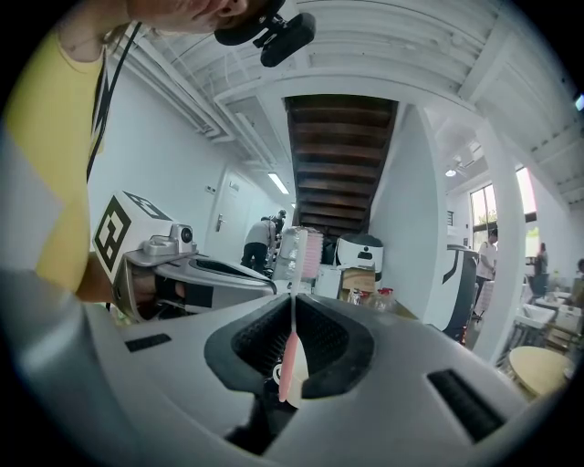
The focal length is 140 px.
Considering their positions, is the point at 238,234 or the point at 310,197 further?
the point at 238,234

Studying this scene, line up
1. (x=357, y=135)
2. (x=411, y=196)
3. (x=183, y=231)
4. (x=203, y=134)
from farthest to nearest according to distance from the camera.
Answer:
(x=203, y=134) > (x=357, y=135) > (x=411, y=196) > (x=183, y=231)

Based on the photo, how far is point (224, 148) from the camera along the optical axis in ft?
7.29

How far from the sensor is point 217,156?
6.954 ft

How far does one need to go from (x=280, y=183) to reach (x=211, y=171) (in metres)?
1.69

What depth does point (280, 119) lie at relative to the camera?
1.51 meters

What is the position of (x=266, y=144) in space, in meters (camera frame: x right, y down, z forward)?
(-0.492, -1.556, 2.258)

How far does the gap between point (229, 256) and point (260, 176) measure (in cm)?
218.7

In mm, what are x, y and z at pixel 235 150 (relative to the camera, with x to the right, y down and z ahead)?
(-1190, -1641, 2482)

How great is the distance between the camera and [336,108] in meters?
1.23

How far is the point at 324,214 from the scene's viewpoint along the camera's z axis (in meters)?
2.58

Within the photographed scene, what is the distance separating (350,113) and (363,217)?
170.8 centimetres

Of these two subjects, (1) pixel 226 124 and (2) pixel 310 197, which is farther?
(2) pixel 310 197

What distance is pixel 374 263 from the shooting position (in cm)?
128.5

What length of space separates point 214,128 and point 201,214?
1.38m

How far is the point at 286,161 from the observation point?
2756 mm

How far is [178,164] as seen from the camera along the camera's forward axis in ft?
4.93
